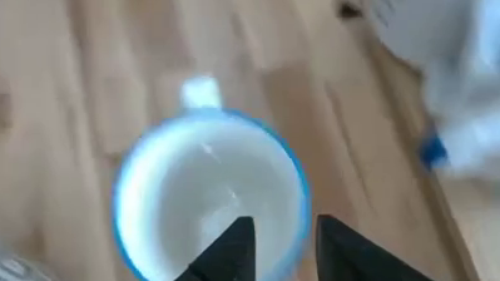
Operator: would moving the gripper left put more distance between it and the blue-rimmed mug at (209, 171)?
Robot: nope
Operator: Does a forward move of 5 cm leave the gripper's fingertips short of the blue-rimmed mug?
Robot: yep
